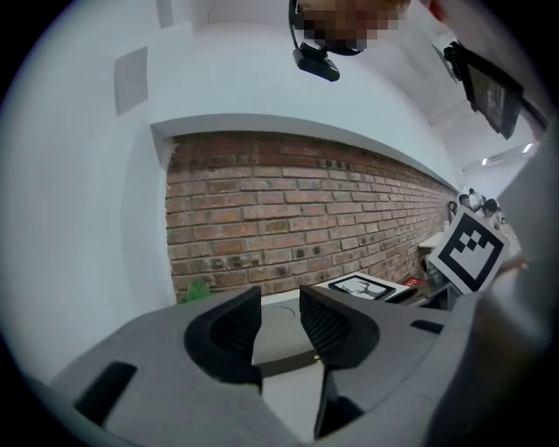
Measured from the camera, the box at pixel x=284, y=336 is 20.4 centimeters away.
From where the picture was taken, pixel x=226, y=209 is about 47.2 centimeters away.
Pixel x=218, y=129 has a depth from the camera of 42.5 centimeters.
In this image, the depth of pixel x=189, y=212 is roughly 43.4 centimeters.
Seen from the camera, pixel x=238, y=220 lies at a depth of 47.6 centimeters.
